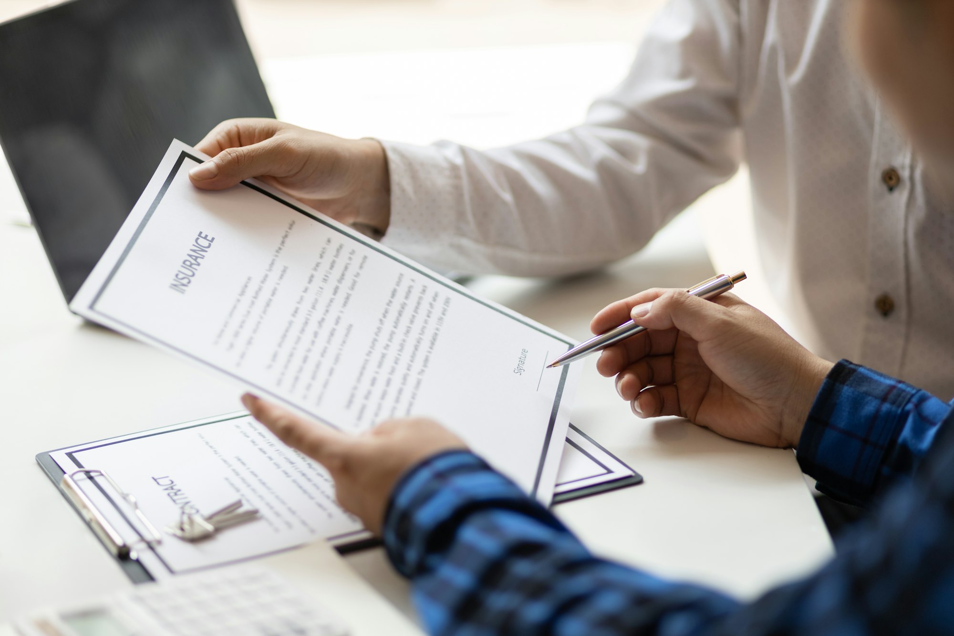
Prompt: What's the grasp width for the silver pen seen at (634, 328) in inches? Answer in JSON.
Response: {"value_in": 0.4}

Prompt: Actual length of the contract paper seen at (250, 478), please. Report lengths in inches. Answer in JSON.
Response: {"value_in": 12.0}

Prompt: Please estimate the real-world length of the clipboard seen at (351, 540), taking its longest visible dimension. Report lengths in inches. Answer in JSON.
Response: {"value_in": 12.1}

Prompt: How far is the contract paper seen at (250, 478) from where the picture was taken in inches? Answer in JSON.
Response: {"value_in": 27.6}

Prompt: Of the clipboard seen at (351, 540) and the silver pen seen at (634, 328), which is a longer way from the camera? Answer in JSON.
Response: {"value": "silver pen"}

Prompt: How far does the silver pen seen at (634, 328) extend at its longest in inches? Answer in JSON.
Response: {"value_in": 5.3}

